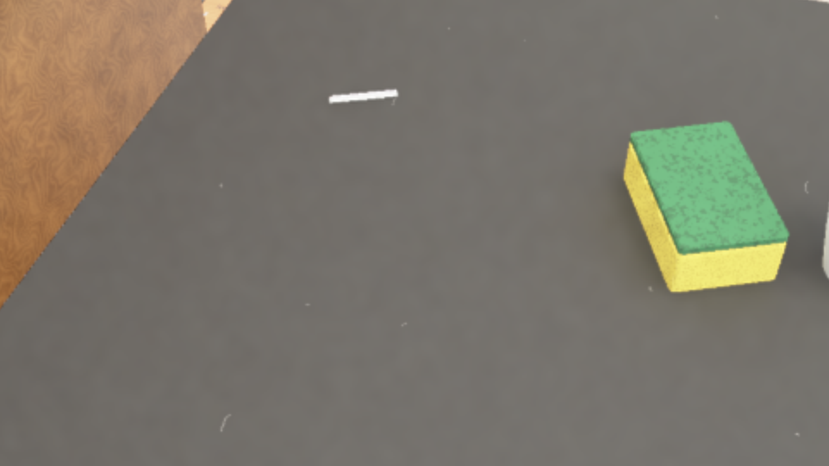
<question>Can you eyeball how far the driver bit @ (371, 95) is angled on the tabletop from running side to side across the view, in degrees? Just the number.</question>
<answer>8</answer>
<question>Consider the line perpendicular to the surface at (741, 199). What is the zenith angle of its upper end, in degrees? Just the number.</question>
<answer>0</answer>
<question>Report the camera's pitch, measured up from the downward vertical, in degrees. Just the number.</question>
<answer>43</answer>
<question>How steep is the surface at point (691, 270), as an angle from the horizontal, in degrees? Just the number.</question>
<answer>90</answer>
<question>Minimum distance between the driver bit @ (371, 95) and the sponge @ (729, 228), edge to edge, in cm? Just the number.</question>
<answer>14</answer>
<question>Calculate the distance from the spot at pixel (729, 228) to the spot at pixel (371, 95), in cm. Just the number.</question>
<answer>23</answer>
